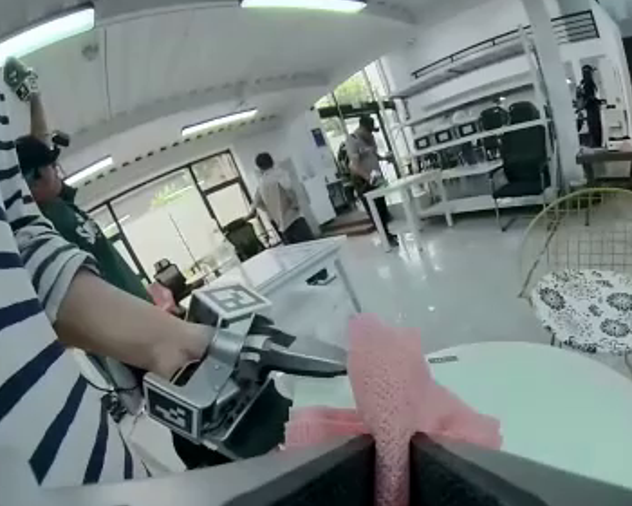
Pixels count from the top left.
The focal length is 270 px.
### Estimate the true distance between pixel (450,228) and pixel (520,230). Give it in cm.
101

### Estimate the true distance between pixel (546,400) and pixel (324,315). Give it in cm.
97

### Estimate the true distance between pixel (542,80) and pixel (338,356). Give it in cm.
385

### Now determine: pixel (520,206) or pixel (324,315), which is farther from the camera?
pixel (520,206)

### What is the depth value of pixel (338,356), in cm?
26

